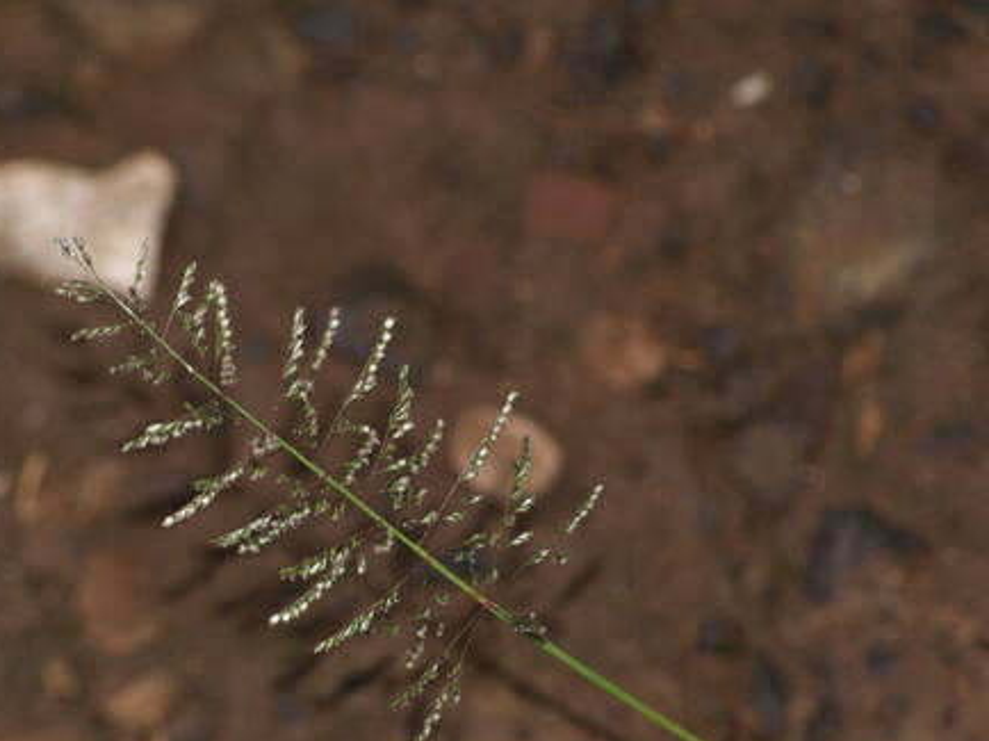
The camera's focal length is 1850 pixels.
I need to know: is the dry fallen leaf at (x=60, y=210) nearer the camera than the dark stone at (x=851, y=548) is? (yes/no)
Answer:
No
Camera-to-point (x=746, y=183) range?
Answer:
About 26.2 centimeters
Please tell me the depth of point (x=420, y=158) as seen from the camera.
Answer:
About 27.3 centimeters
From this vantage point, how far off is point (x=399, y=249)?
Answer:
About 26.7 centimeters
